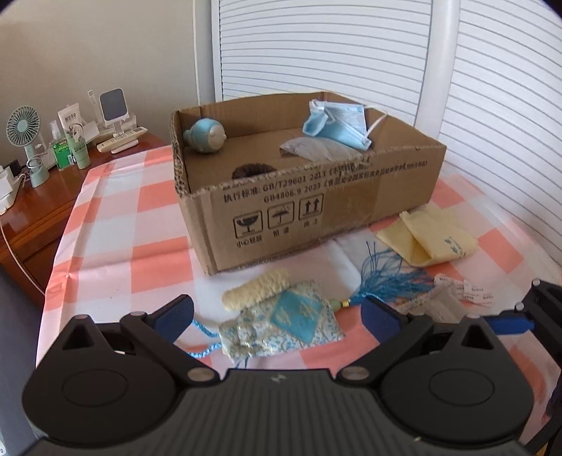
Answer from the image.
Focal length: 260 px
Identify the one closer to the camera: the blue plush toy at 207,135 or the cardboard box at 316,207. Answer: The cardboard box.
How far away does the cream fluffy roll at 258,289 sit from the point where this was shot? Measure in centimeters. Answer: 15.9 centimeters.
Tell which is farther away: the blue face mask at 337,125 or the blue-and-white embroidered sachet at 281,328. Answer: The blue face mask.
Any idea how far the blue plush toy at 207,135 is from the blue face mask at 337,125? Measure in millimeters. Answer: 170 millimeters.
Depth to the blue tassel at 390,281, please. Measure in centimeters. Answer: 19.4 centimeters.
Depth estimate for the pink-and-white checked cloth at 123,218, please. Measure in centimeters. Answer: 25.3 centimeters.
